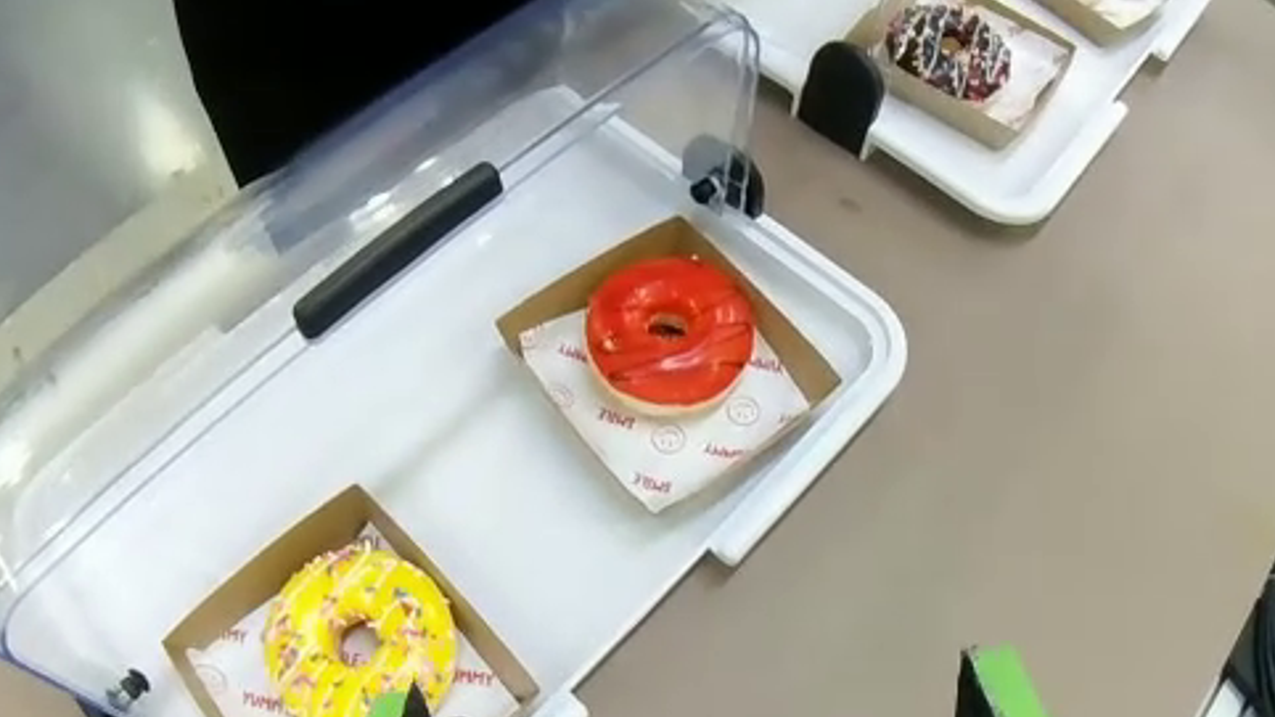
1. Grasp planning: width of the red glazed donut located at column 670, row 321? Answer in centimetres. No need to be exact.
9 cm
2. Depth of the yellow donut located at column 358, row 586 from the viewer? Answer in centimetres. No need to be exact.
43 cm
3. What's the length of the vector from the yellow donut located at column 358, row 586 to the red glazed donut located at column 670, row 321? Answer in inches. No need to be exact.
9 in
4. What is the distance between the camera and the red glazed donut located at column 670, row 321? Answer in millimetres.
531 mm
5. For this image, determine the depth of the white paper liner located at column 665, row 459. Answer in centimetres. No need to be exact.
50 cm
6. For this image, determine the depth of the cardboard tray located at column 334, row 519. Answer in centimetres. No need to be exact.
46 cm
